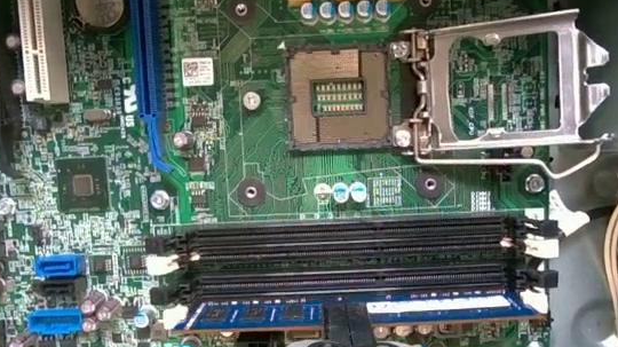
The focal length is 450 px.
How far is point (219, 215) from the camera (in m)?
0.192
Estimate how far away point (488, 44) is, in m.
0.172
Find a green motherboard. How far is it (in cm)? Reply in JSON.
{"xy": [256, 151], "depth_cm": 18.9}
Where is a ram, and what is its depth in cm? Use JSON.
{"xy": [256, 314], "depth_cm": 17.7}
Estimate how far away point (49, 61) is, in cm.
17.5
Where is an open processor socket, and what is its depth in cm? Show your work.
Location: (341, 99)
Opposite edges: (336, 47), (339, 149)
Size in the image = √((339 − 336)² + (149 − 47)²) = 102 px
True size ≈ 4.1 cm
Distance from the camera = focal length × true size / size in the image = 450 × 4.1 / 102 = 18.1 cm
